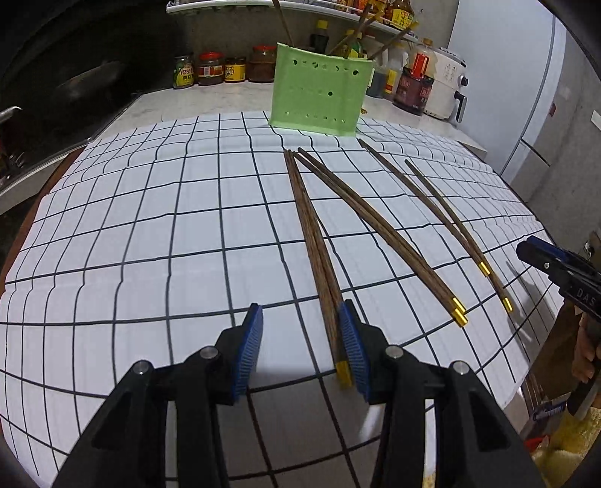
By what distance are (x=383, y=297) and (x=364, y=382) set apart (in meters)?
0.091

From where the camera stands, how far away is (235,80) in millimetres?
576

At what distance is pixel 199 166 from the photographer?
22.1cm

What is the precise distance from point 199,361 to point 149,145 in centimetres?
30.7

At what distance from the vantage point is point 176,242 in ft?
0.504

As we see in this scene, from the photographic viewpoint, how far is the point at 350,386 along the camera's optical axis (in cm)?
10.8

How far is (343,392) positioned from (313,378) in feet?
0.062

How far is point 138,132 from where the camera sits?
0.951ft

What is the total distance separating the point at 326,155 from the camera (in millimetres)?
271

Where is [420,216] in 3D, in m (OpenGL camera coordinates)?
(0.125, 0.030, -0.219)

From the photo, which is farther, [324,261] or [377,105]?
[377,105]

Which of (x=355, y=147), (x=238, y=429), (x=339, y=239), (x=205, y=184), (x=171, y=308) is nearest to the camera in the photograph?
(x=238, y=429)

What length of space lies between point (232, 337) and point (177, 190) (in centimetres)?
16.4

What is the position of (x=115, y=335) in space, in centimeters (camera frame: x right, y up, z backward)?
(-11.2, -5.4, -9.9)

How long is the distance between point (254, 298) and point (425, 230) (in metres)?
0.172

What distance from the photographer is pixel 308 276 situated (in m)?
0.152

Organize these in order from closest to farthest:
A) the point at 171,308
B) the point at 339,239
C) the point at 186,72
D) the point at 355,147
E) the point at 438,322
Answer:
1. the point at 171,308
2. the point at 438,322
3. the point at 339,239
4. the point at 355,147
5. the point at 186,72

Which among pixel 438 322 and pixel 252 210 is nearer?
pixel 438 322

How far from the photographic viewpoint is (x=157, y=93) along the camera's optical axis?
20.29 inches

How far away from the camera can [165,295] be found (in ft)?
0.408

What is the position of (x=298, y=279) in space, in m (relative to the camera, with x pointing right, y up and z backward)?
(-0.002, -0.023, -0.149)

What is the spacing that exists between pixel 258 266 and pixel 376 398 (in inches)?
4.38

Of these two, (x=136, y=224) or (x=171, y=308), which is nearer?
(x=171, y=308)
